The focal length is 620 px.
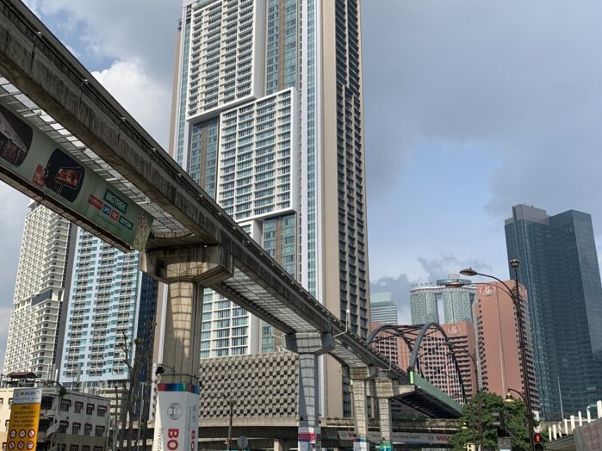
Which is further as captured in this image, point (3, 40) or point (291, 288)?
point (291, 288)

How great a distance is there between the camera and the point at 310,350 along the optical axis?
5952 centimetres

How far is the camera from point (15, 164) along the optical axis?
19.9 m

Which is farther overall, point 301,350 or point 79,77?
point 301,350

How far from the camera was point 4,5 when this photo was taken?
1751 centimetres

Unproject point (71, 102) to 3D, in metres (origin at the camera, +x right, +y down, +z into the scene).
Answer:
(-7.63, -4.07, 20.26)

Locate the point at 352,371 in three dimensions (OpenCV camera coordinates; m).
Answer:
(6.28, 18.04, 77.64)

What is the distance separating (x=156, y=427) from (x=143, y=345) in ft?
117

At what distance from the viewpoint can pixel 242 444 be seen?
47371 mm

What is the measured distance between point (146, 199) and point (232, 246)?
8648 mm

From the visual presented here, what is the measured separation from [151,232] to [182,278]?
9.85 feet

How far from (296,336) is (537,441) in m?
36.2

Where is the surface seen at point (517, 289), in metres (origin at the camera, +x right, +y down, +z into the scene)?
(8.49, 2.54, 25.37)

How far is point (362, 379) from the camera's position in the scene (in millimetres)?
77342

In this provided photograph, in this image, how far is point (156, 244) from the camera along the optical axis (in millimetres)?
33426

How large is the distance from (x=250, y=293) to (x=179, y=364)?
14301 millimetres

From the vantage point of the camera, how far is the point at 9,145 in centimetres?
1960

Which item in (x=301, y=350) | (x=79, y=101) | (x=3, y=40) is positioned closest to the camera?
(x=3, y=40)

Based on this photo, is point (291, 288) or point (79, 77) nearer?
point (79, 77)

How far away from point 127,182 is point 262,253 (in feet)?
53.3

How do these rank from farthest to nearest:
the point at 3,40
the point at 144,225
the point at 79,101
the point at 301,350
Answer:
the point at 301,350
the point at 144,225
the point at 79,101
the point at 3,40

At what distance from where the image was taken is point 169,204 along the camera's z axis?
89.3 ft

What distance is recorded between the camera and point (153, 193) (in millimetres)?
26162
